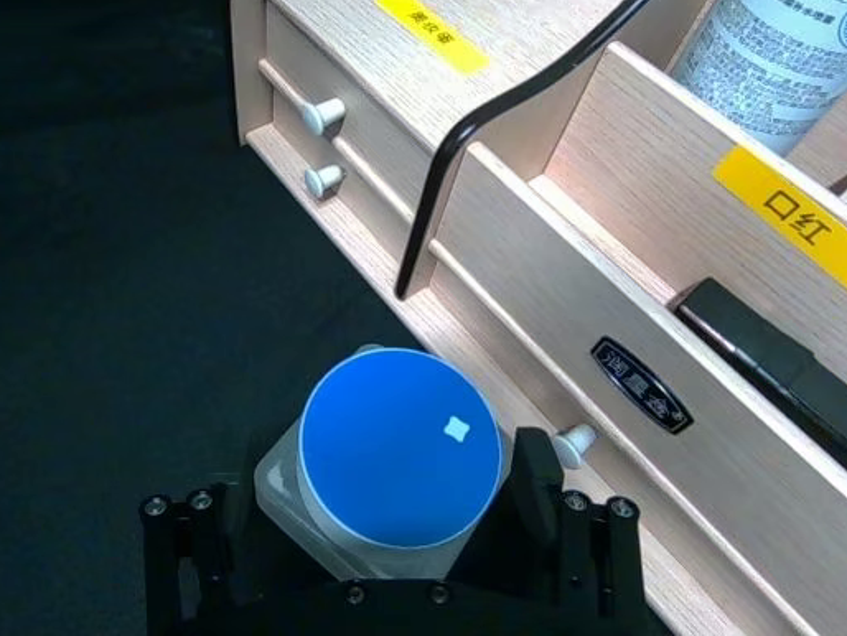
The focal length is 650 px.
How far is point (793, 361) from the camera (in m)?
0.185
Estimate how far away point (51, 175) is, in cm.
28.0
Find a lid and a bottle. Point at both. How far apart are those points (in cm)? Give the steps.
Lid: pixel (399, 437), depth ≈ 17.2 cm
Bottle: pixel (791, 33), depth ≈ 16.6 cm
Offset across the image ≈ 14.6 cm
Depth offset = 17.2 − 16.6 = 0.6 cm
Distance = √(offset across the image² + depth offset²) = √(14.6² + 0.6²) = 14.6 cm
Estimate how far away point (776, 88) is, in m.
0.176
